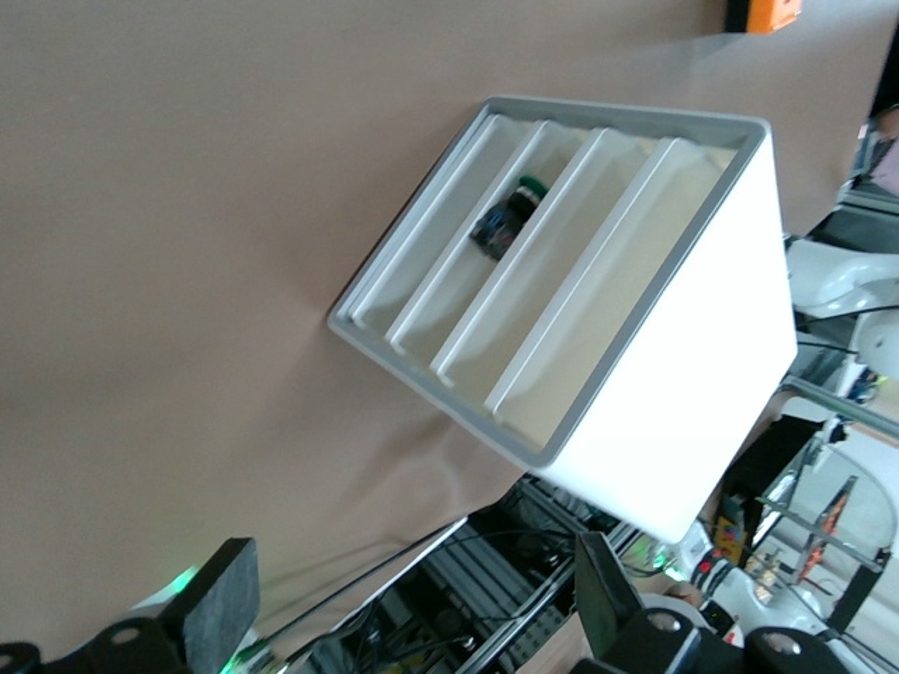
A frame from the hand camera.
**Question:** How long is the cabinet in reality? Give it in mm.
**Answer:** 428 millimetres

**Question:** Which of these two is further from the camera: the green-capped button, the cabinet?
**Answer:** the green-capped button

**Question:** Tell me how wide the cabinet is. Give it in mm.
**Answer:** 287 millimetres

